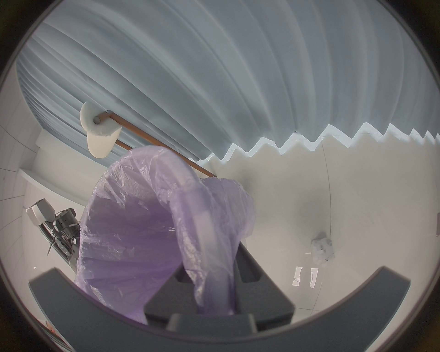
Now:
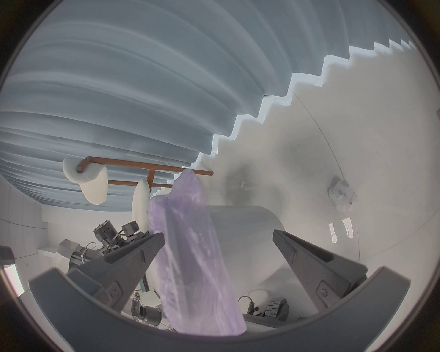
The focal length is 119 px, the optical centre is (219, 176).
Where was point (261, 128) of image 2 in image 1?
[278, 159]
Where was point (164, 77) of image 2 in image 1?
[216, 72]
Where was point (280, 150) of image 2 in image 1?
[286, 187]
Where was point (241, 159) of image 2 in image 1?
[247, 178]
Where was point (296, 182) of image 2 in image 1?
[288, 221]
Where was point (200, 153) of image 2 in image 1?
[212, 154]
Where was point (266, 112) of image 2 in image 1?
[289, 147]
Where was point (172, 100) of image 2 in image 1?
[213, 97]
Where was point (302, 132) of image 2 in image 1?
[312, 180]
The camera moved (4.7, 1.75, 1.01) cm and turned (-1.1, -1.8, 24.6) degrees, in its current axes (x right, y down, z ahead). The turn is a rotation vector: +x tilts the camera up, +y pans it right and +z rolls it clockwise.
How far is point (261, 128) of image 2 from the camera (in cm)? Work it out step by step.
In image 1: (278, 159)
Lens distortion: small
Without the rotation = (278, 159) rotated by (1.1, 1.8, -24.6) degrees = (270, 132)
Parallax in x = 270 - 261 = 9 px, too small to triangulate
Depth ≈ 55.8 cm
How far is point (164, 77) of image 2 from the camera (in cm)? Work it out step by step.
In image 1: (216, 72)
Lens distortion: too large to triangulate
Depth ≈ 34.8 cm
